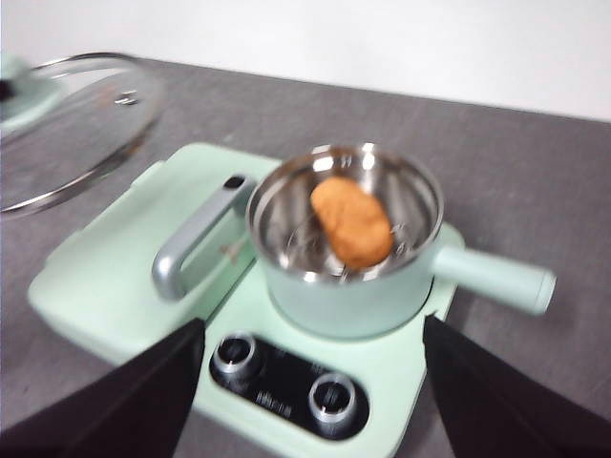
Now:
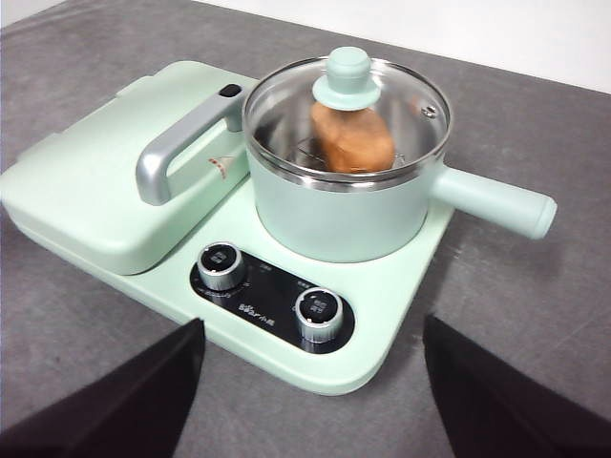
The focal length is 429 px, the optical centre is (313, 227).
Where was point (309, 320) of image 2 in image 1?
[324, 408]
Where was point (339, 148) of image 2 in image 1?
[339, 235]
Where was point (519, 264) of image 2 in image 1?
[534, 319]
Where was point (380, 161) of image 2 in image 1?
[379, 244]
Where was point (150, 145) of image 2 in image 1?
[164, 247]
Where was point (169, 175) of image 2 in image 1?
[183, 269]
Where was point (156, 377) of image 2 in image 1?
on the gripper
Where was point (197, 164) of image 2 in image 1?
[208, 254]
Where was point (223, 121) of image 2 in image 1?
[230, 210]
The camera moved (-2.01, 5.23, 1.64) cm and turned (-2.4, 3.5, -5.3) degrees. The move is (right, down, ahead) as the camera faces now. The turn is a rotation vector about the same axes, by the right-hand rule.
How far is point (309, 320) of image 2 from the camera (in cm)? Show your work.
Match in image 1: (324, 408)
Lens distortion: small
With the camera's turn undone = (324, 408) rotated by (2.4, -3.5, 5.3) degrees = (282, 386)
Parallax in y = 386 - 320 = 66 px
Pixels from centre = 386 - 227 = 159 px
Depth = (focal length * move down - pixels from centre * move ahead) / parallax = (429 * 5.23 - 159 * 1.64) / 66 = (2243.67 - 260.76) / 66 = 1982.91 / 66 = 30.0 cm
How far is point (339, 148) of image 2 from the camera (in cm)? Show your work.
Match in image 1: (339, 235)
Lens distortion: small
With the camera's turn undone = (339, 235) rotated by (2.4, -3.5, 5.3) degrees = (313, 218)
Parallax in y = 218 - 148 = 70 px
Pixels from centre = 218 - 227 = -9 px
Depth = (focal length * move down - pixels from centre * move ahead) / parallax = (429 * 5.23 - (-9) * 1.64) / 70 = (2243.67 - (-14.76)) / 70 = 2258.43 / 70 = 32.3 cm
